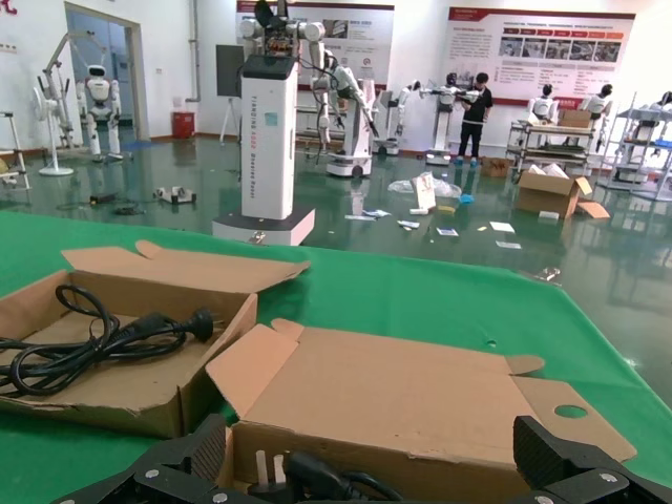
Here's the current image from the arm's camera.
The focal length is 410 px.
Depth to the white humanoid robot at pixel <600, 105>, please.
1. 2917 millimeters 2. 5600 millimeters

2.

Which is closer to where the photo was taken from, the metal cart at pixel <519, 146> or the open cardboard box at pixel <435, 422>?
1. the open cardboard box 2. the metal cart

1.

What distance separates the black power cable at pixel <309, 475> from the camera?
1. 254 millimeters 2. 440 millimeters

1.

